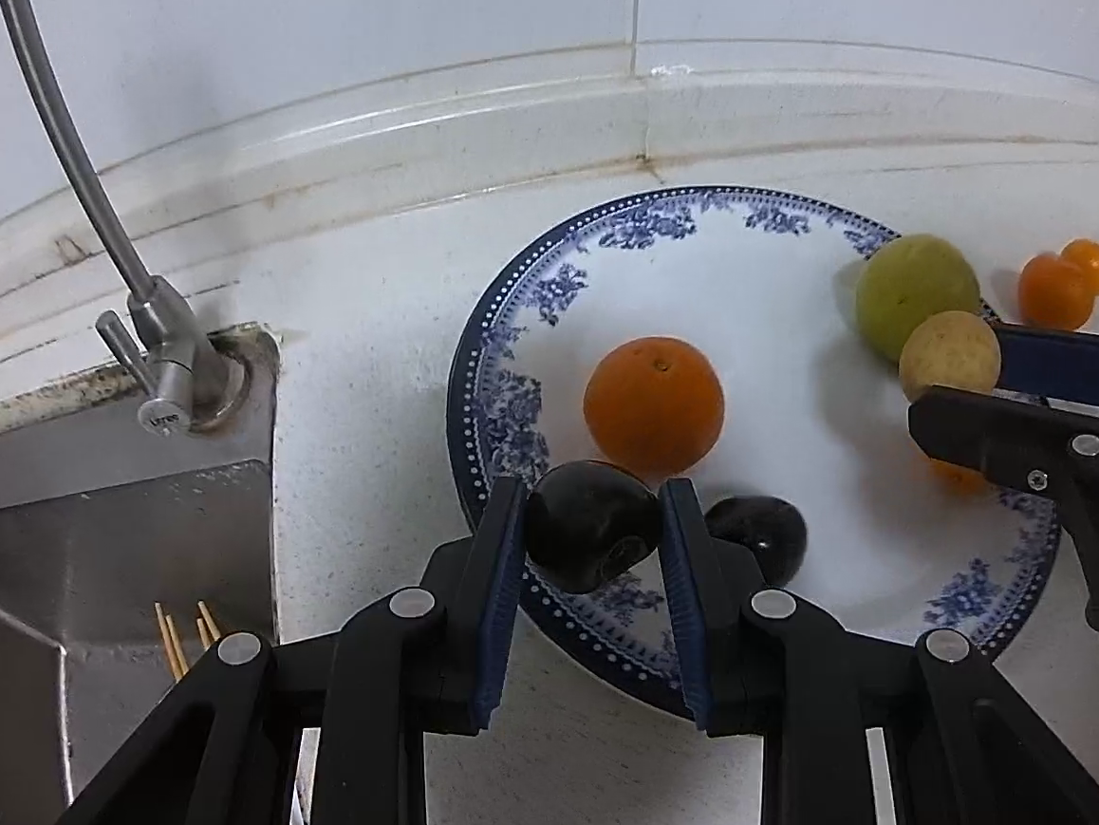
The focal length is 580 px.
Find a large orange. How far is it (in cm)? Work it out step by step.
Pixel: (653, 403)
Edges: (593, 438), (716, 376)
Size in the image = √((716 − 593)² + (438 − 376)²) = 138 px
Physical size ≈ 3.7 cm
Distance = focal length × physical size / size in the image = 580 × 3.7 / 138 = 15.6 cm
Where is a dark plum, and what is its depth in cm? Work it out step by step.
Pixel: (589, 517)
Edges: (531, 561), (641, 482)
Size in the image = √((641 − 531)² + (561 − 482)²) = 135 px
Physical size ≈ 2.6 cm
Distance = focal length × physical size / size in the image = 580 × 2.6 / 135 = 11.2 cm
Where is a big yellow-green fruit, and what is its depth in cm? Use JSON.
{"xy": [917, 278], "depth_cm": 17.1}
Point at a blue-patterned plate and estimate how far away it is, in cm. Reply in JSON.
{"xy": [727, 270], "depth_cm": 22.2}
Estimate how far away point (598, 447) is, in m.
0.167
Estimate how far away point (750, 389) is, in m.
0.185
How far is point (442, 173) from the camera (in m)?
0.253
